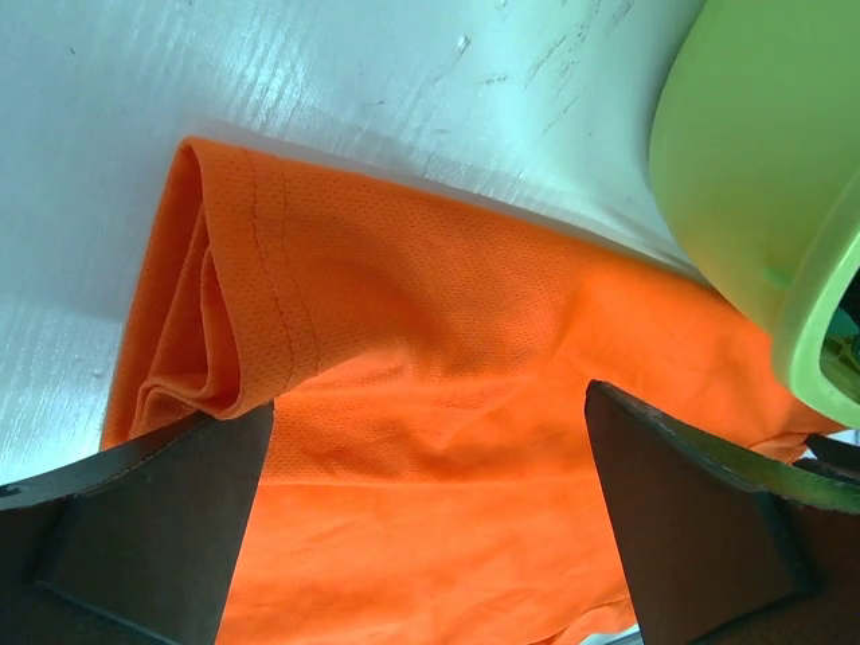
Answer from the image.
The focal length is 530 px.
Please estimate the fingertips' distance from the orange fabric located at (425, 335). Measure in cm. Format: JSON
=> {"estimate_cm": 1.6}
